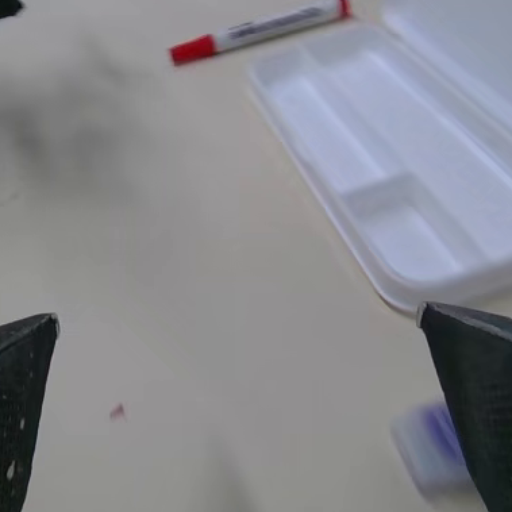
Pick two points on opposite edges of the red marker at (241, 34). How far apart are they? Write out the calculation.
Actual span ≈ 13.2 cm
Opposite edges: (172, 55), (348, 4)
Span in the image = sqrt((348 - 172)^2 + (55 - 4)^2) = 183 px
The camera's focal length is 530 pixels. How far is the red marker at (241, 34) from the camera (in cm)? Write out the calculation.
Depth = focal length * actual span / span in the image = 530 * 13.2 / 183 = 38.2 cm
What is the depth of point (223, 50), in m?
0.374
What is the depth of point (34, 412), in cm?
9.0
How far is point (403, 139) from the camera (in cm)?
28.0
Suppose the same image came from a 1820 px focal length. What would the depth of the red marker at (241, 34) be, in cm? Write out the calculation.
Depth = focal length * actual span / span in the image = 1820 * 13.2 / 183 = 131.3 cm
